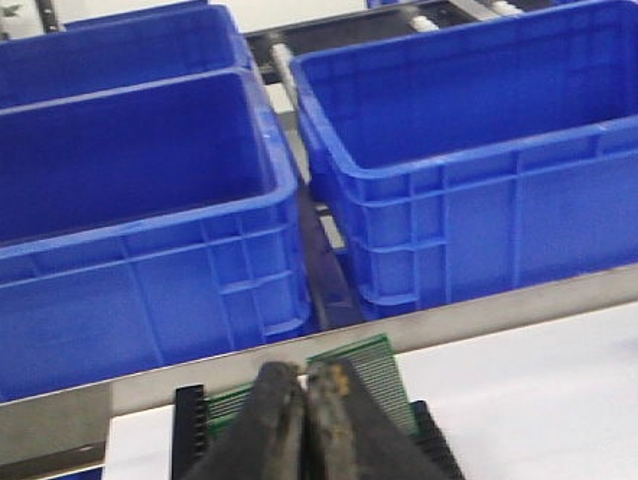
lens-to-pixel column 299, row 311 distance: 62.8 centimetres
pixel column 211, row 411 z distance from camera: 46.9 centimetres
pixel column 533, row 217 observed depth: 61.9 centimetres
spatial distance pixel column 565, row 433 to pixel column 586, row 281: 17.8 centimetres
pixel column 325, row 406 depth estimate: 10.2 centimetres
